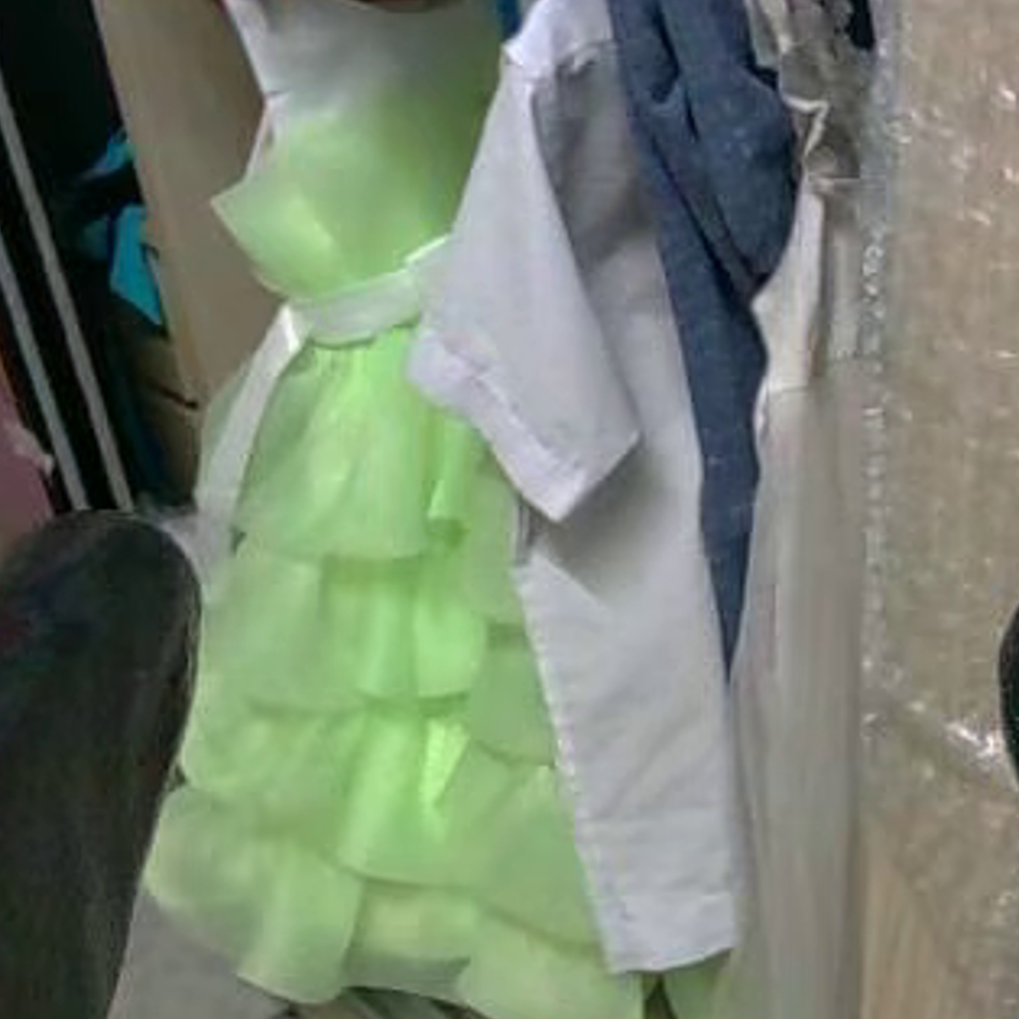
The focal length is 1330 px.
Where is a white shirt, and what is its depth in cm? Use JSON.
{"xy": [546, 345], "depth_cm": 57.1}
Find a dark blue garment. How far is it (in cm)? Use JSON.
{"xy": [712, 128], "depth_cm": 53.9}
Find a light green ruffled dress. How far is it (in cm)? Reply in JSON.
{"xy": [368, 832], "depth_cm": 80.2}
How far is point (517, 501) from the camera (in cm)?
63.8
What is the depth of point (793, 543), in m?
0.61
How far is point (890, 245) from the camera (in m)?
0.28
